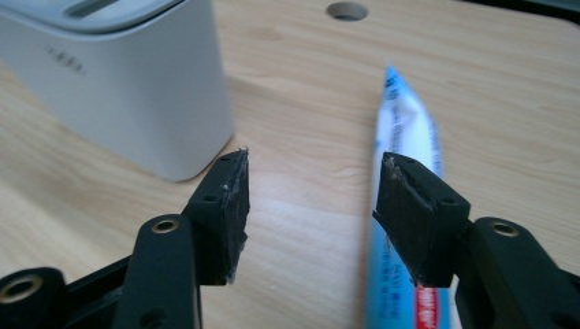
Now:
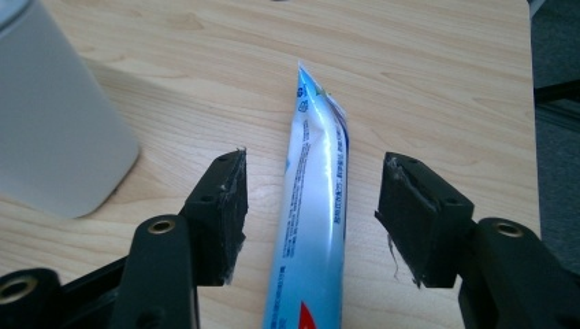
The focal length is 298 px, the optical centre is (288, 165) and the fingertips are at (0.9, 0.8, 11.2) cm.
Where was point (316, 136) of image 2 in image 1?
[408, 118]
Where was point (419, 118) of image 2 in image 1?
[489, 121]
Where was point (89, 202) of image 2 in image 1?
[189, 169]
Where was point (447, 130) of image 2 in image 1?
[519, 132]
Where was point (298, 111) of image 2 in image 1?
[386, 100]
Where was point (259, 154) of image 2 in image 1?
[342, 141]
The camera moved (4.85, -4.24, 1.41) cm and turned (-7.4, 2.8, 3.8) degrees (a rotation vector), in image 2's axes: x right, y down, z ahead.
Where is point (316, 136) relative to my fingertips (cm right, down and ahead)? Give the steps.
Same point in image 1: (408, 118)
Lens distortion: small
Without the rotation = (408, 118) rotated by (7.4, -2.8, -3.8) degrees = (390, 71)
Parallax in x = 390 - 316 = 74 px
Pixels from centre = 390 - 288 = 102 px
Depth = (focal length × move right - pixels from centre × move ahead) / parallax = (298 × 4.85 - 102 × 1.41) / 74 = (1445.3 - 143.82) / 74 = 1301.48 / 74 = 17.6 cm
Right of the camera = (x - centre x) × depth / focal length = (316 - 288) × 17.6 / 298 = 1.7 cm
Down from the camera = (y - centre y) × depth / focal length = (136 - 165) × 17.6 / 298 = -1.7 cm
Offset = (right, down, depth) - fingertips = (1.7, -1.7, 17.6) - (0.9, 0.8, 11.2) = (0.8, -2.5, 6.4) cm
Would the fingertips close on that exact spot? no
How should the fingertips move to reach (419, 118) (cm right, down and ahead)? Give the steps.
Same point in image 1: (489, 121)
Lens distortion: small
Without the rotation = (489, 121) rotated by (7.4, -2.8, -3.8) degrees = (470, 70)
Parallax in x = 470 - 419 = 51 px
Pixels from centre = 470 - 288 = 182 px
Depth = (focal length × move right - pixels from centre × move ahead) / parallax = (298 × 4.85 - 182 × 1.41) / 51 = (1445.3 - 256.62) / 51 = 1188.68 / 51 = 23.3 cm
Right of the camera = (x - centre x) × depth / focal length = (419 - 288) × 23.3 / 298 = 10.2 cm
Down from the camera = (y - centre y) × depth / focal length = (118 - 165) × 23.3 / 298 = -3.7 cm
Offset = (right, down, depth) - fingertips = (10.2, -3.7, 23.3) - (0.9, 0.8, 11.2) = (9.3, -4.5, 12.1) cm
Would the fingertips close on that exact spot? no
